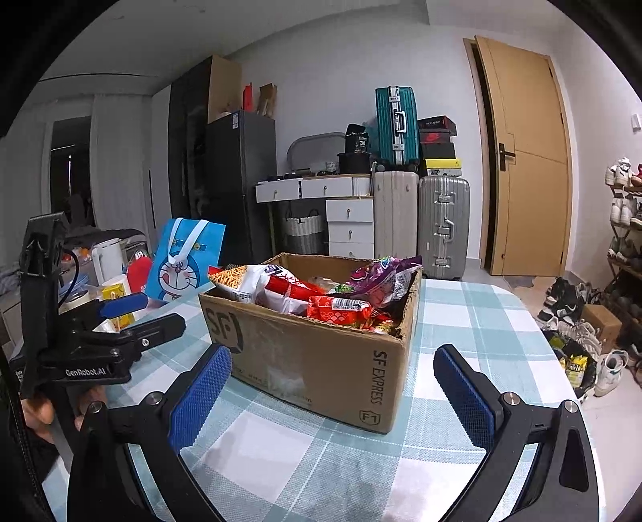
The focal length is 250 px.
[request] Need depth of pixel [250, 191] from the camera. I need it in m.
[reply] ~2.526 m
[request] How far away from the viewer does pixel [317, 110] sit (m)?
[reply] ~2.390 m
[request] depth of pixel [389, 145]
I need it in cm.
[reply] ~174.3 cm
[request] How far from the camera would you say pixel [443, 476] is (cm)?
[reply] ~14.6 cm
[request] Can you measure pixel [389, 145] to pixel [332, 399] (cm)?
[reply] ~198.7 cm
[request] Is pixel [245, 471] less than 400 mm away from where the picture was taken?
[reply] yes
